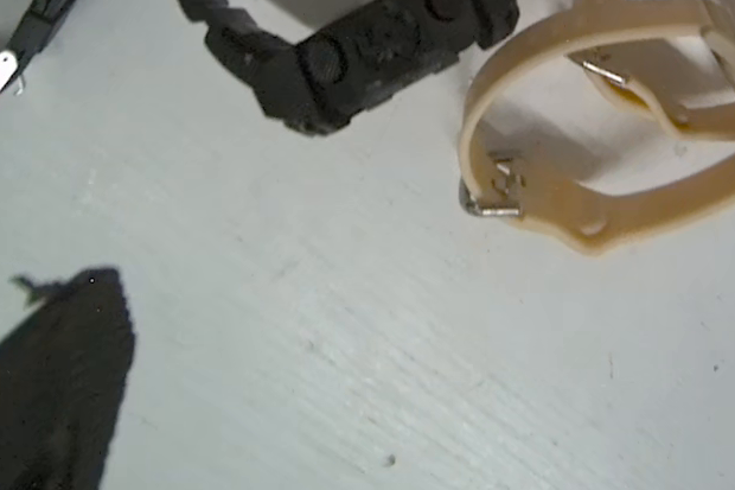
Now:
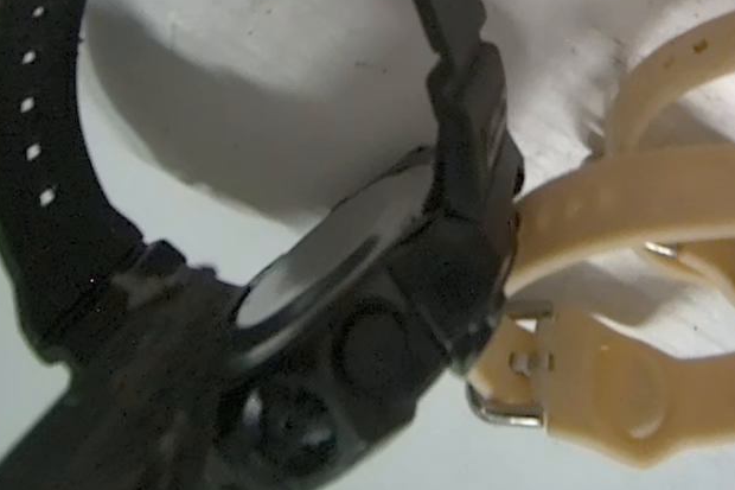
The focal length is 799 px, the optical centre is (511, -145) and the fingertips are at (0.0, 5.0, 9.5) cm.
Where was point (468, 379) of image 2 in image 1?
[461, 173]
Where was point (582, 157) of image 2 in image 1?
[557, 12]
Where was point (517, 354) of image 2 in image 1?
[500, 169]
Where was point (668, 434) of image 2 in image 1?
[609, 233]
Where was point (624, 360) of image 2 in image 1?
[576, 192]
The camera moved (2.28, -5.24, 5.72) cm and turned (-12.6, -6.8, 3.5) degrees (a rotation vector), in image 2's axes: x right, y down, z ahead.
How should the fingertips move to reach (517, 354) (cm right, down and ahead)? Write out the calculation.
Match in image 1: (500, 169)
Lens distortion: small
With the camera's turn undone = (500, 169) rotated by (12.6, 6.8, -3.5) degrees = (606, -22)
Parallax in y = -22 - 354 = -376 px
Pixels from centre = -22 - (-145) = 123 px
Depth = (focal length * move down - pixels from centre * move ahead) / parallax = (799 * (-5.24) - 123 * 5.72) / (-376) = (-4186.76 - 703.56) / (-376) = -4890.32 / (-376) = 13.0 cm
Right of the camera: about 0.1 cm
Down from the camera: about 7.6 cm
From the fingertips = (right, down, depth) - fingertips = (0.1, 7.6, 13.0) - (0.0, 5.0, 9.5) = (0.1, 2.6, 3.5) cm
If I closed now, would that point be between the fingertips? no
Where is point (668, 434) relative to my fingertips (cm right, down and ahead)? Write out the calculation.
Match in image 1: (609, 233)
Lens distortion: small
With the camera's turn undone = (609, 233) rotated by (12.6, 6.8, -3.5) degrees = (713, 32)
Parallax in y = 32 - 434 = -402 px
Pixels from centre = 32 - (-145) = 177 px
Depth = (focal length * move down - pixels from centre * move ahead) / parallax = (799 * (-5.24) - 177 * 5.72) / (-402) = (-4186.76 - 1012.44) / (-402) = -5199.2 / (-402) = 12.9 cm
Right of the camera: about 2.5 cm
Down from the camera: about 8.8 cm
From the fingertips = (right, down, depth) - fingertips = (2.5, 8.8, 12.9) - (0.0, 5.0, 9.5) = (2.5, 3.8, 3.4) cm
If I closed now, would that point be between the fingertips? no
